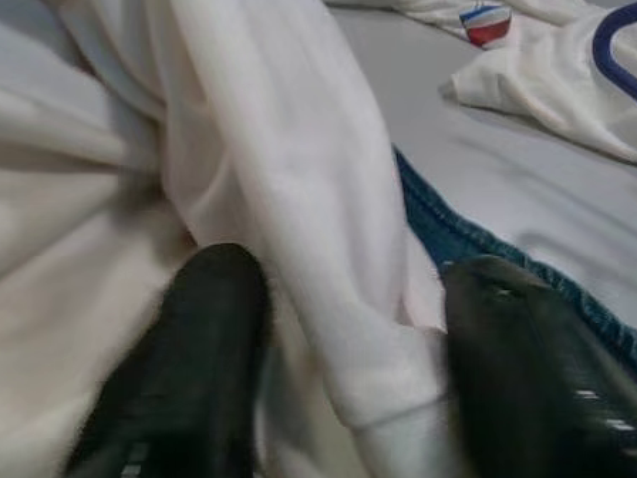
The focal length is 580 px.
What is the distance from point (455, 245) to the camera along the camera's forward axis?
0.717ft

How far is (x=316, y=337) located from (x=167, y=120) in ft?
0.199

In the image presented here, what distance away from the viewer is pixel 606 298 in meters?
0.222

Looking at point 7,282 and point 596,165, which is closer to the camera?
point 7,282

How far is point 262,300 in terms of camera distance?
0.296 feet

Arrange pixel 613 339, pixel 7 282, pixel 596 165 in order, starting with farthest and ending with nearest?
pixel 596 165 > pixel 613 339 > pixel 7 282

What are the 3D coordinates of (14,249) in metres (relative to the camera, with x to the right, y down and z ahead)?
(-0.054, 0.002, 0.102)

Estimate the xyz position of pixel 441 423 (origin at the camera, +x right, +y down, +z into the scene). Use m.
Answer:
(0.016, 0.024, 0.075)

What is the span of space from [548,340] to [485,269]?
25 mm

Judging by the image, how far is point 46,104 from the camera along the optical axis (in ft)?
0.331

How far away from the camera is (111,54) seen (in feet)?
0.354

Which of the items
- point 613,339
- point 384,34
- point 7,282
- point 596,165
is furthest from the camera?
point 384,34

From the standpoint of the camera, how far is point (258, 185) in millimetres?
80

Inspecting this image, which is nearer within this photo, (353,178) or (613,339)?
(353,178)

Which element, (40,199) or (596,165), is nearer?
(40,199)

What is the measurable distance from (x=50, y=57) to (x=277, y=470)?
0.271ft

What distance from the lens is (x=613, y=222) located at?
0.261 metres

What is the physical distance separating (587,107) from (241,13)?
11.05 inches

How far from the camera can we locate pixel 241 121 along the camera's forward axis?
3.31 inches

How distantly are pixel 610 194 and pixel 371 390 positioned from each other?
0.246m

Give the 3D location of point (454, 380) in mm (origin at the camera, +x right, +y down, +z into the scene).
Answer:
(19, 20, 80)

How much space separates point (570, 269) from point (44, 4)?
206mm

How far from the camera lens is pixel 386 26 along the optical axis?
0.422m
